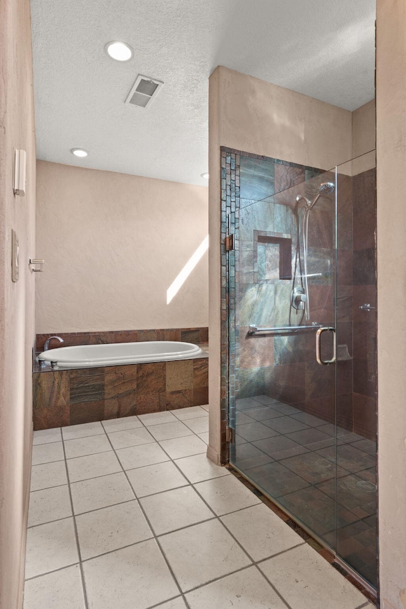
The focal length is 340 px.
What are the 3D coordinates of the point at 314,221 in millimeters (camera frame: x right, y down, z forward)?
(542, -400, 1638)

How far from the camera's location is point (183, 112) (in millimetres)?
2738

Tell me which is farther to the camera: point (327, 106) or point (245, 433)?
point (327, 106)

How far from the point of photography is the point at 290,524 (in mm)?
1637

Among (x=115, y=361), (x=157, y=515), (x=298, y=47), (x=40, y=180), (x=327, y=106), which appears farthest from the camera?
(x=40, y=180)

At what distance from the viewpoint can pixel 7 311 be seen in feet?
2.77

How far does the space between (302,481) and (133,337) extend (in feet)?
9.51

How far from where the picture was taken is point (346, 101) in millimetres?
2574

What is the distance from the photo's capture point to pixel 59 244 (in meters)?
3.90

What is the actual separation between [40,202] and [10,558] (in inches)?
143

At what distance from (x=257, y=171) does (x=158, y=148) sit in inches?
62.6

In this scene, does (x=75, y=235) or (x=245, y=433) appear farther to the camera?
(x=75, y=235)

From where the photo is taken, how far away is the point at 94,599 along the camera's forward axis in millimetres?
1238

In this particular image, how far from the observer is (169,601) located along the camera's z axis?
1224 millimetres

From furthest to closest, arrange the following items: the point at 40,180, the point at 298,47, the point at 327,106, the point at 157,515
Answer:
the point at 40,180, the point at 327,106, the point at 298,47, the point at 157,515

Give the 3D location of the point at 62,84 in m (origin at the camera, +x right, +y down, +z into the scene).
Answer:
(-0.99, -1.56, 2.39)

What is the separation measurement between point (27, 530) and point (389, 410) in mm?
1688

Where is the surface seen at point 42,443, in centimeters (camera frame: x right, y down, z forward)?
(-122, 106, 257)

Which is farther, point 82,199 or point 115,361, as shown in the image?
point 82,199

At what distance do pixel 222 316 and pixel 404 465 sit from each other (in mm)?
1291

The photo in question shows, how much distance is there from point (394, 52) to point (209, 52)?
4.52 feet

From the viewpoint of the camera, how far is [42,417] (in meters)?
2.85

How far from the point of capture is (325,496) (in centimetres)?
154
